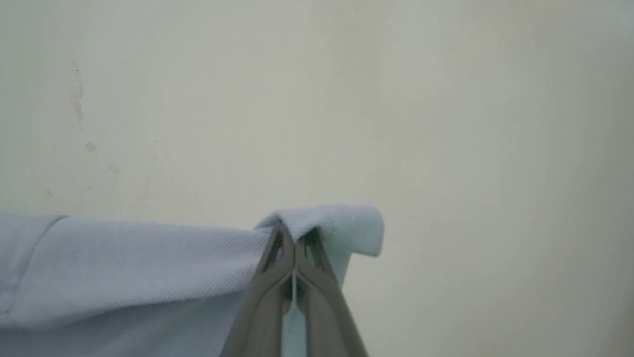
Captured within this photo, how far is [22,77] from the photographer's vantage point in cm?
42.0

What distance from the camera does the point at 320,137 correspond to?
47.6 cm

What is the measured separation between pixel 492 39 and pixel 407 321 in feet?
1.524

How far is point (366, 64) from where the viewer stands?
476 millimetres

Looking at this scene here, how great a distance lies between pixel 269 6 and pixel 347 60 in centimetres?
15.0

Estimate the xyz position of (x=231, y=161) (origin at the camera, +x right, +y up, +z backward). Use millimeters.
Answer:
(-138, 27, -462)

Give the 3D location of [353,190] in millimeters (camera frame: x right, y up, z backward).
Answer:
(57, -19, -472)

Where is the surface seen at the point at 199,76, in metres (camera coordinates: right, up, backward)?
(-0.186, 0.162, -0.457)

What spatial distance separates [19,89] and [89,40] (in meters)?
0.137

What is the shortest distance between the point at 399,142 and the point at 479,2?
0.252 m

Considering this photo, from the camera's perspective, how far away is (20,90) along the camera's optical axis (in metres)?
0.419

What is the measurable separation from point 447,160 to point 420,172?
48mm

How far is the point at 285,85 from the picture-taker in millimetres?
471

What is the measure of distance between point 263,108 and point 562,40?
0.473 metres

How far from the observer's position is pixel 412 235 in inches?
18.71

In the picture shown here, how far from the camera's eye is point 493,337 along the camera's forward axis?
0.490 m

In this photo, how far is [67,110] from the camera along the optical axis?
16.95 inches

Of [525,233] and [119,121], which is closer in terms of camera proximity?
[119,121]

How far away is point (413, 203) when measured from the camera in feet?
1.566
